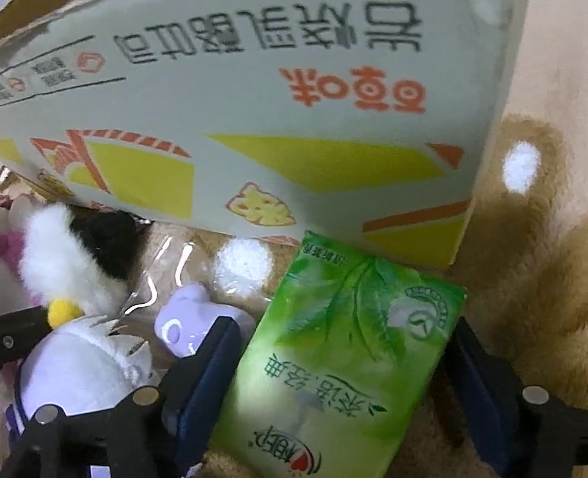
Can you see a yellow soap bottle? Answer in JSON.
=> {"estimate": false}
Where in the image do you see a green tissue pack, and how far from the camera (in millimeters)? Answer in JSON.
=> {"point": [348, 368], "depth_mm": 93}
